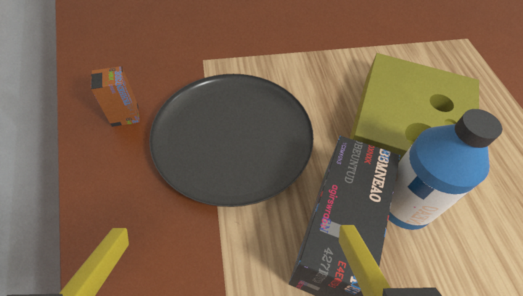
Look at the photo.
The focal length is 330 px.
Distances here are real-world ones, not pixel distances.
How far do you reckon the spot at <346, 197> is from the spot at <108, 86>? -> About 287 mm
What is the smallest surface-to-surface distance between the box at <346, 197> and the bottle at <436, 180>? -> About 4 mm
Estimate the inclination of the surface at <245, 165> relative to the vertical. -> About 90 degrees
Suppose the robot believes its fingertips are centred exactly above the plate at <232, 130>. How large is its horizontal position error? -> About 196 mm
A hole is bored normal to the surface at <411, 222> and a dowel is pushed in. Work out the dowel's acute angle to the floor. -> About 0 degrees
